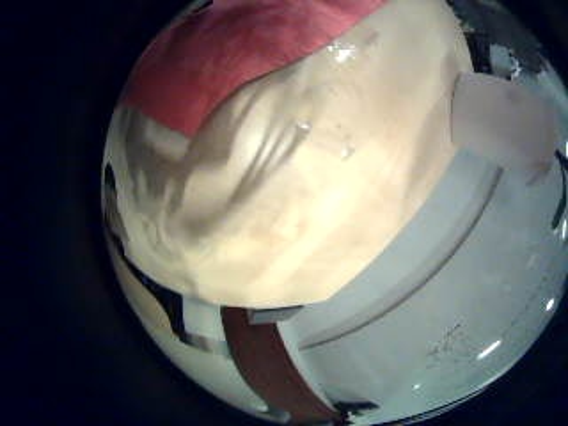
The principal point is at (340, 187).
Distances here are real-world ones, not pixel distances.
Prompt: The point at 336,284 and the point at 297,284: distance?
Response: 12.8 cm

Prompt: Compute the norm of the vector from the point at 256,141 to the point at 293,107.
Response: 3.5 cm

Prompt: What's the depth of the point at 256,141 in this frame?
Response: 8.0 cm

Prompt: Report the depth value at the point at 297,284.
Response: 20.3 cm

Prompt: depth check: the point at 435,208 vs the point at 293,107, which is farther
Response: The point at 435,208

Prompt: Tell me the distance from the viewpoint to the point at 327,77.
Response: 8.0 cm

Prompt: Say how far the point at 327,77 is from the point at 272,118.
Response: 5.0 cm

